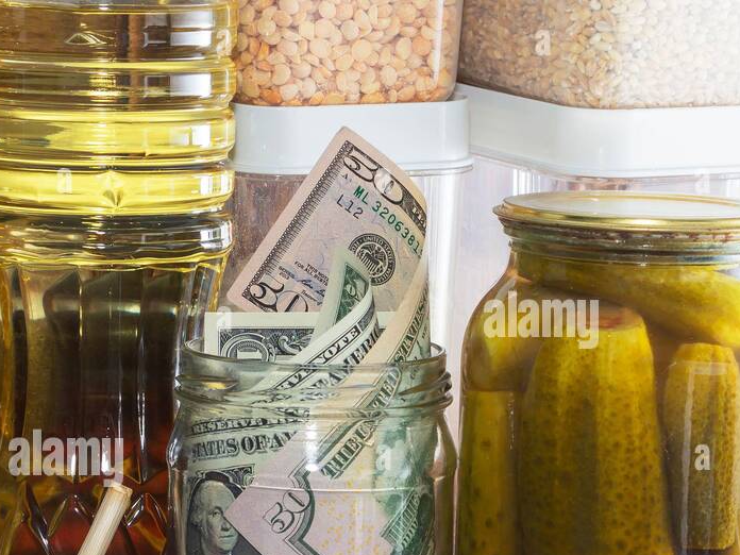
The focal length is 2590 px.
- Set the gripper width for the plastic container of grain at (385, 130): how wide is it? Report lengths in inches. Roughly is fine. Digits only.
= 3
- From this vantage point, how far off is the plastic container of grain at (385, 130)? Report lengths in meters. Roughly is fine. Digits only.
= 0.93
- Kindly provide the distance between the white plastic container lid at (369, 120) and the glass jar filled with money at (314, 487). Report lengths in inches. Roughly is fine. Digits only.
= 6
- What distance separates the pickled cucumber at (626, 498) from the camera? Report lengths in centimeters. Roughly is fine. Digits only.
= 85
